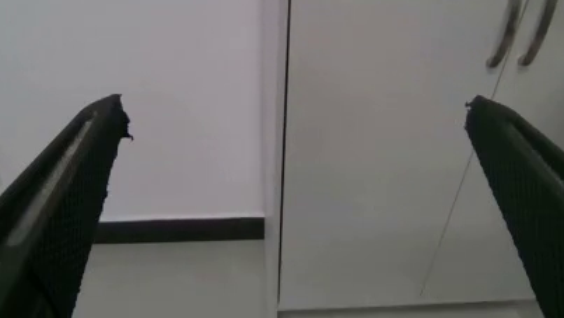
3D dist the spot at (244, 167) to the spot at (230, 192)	0.068 metres
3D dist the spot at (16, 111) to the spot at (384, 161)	0.585 metres
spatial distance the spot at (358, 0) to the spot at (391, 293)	0.498 metres
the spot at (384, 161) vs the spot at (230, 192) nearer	The spot at (384, 161)
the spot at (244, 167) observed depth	0.840 metres
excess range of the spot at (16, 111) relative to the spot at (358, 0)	0.314 metres
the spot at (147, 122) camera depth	0.754 metres
